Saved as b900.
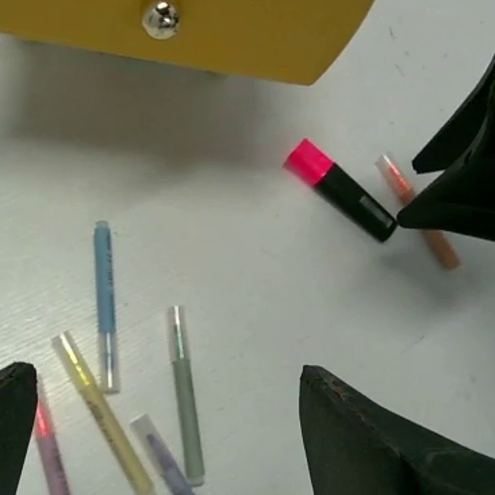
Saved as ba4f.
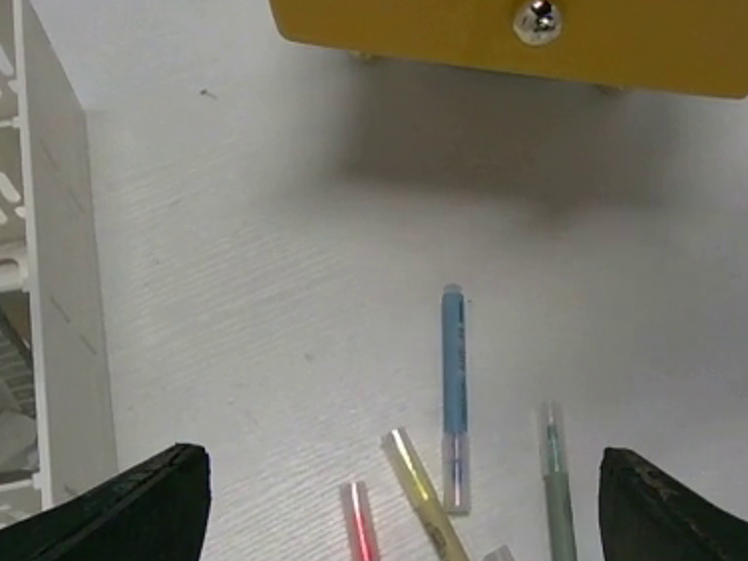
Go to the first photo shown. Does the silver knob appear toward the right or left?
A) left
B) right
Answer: A
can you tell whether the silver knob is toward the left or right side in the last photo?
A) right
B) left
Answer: A
